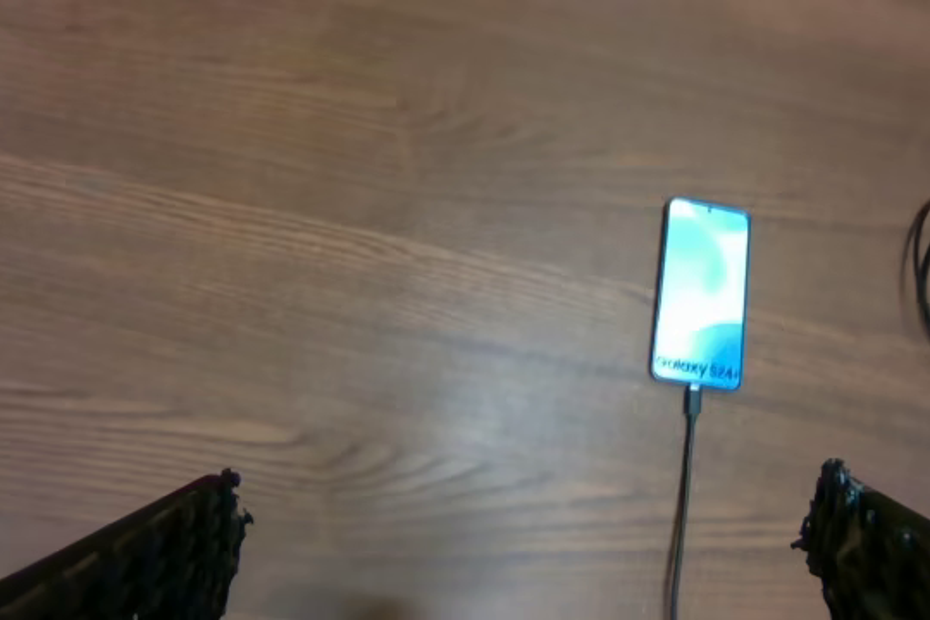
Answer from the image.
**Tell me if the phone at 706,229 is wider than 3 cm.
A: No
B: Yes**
B

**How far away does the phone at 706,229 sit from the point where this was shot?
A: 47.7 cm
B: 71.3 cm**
A

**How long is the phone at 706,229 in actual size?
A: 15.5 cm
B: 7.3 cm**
A

